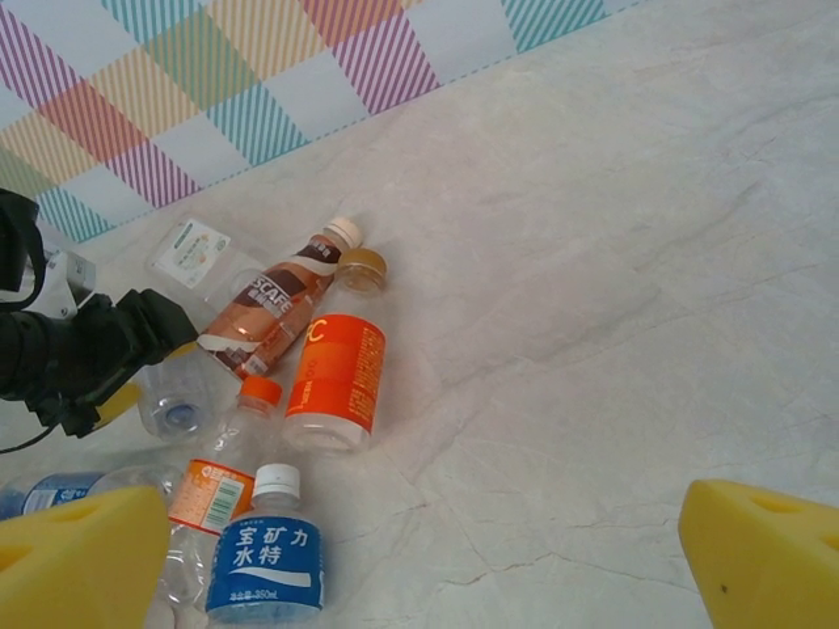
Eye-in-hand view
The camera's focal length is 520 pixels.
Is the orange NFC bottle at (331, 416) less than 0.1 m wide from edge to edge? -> Yep
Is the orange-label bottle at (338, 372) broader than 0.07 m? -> Nope
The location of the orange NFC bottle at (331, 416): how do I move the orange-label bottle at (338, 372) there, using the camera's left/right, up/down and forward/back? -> 0.003 m to the left, 0.025 m down, 0.016 m back
